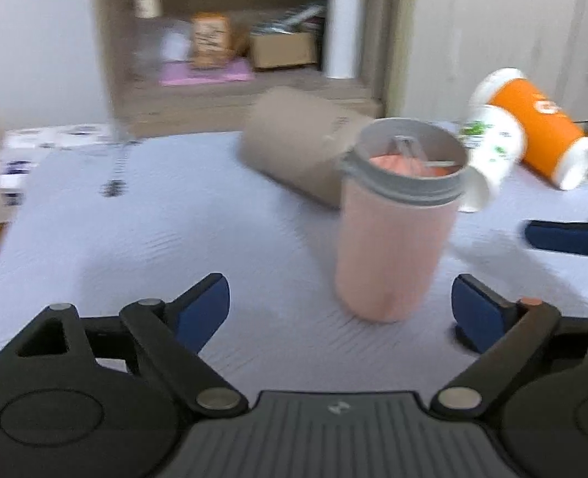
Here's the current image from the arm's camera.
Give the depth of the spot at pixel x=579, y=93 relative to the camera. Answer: Measured from the camera, the spot at pixel x=579, y=93 is 71.3 cm away.
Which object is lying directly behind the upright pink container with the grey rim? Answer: A beige cylindrical object is lying on its side directly behind the upright container.
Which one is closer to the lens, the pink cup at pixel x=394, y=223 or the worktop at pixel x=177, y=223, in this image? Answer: For the pink cup at pixel x=394, y=223 versus the worktop at pixel x=177, y=223, closer to the camera is the pink cup.
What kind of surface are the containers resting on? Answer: The containers are resting on a smooth, pale grey tabletop.
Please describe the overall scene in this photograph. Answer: An upright pink cylindrical container with a grey rim stands on a pale surface, with black gripper parts visible in the foreground. Behind it lie a beige cylinder, a white and green container and an orange container with a white end. A shelf holding several blurred items is visible in the background.
